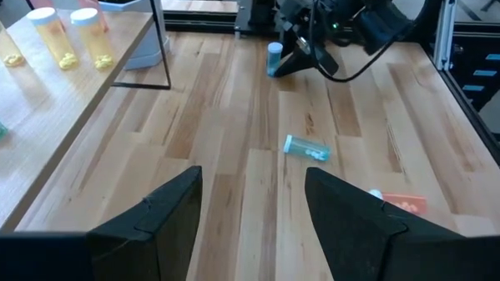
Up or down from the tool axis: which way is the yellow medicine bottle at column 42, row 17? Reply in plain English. In the gripper's own frame, pointing straight at the yellow medicine bottle at column 42, row 17 requires the gripper to move up.
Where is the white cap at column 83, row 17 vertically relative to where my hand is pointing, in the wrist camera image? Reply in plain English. In the tool frame, the up-or-down offset from the tool line to the white cap at column 83, row 17 is 0.073 m up.
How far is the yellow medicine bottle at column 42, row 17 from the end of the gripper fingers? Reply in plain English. Measured at the fingertips, my distance to the yellow medicine bottle at column 42, row 17 is 0.297 m.
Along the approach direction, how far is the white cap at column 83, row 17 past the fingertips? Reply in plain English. The remaining forward travel before the fingers are even with the white cap at column 83, row 17 is 0.196 m.
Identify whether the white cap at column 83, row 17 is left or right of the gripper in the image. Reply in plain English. Measured against the claw, the white cap at column 83, row 17 lies left.
